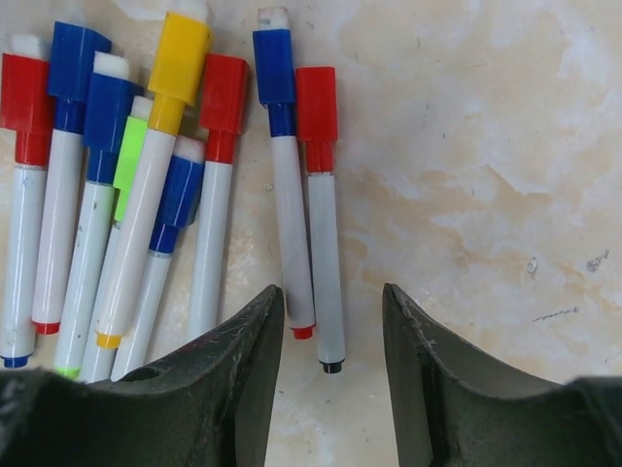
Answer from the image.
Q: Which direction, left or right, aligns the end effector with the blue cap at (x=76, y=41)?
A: left
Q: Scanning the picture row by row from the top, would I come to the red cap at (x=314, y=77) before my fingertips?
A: yes
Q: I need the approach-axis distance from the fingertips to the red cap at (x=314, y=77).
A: about 1.8 in
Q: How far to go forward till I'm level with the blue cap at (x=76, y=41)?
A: about 2.0 in
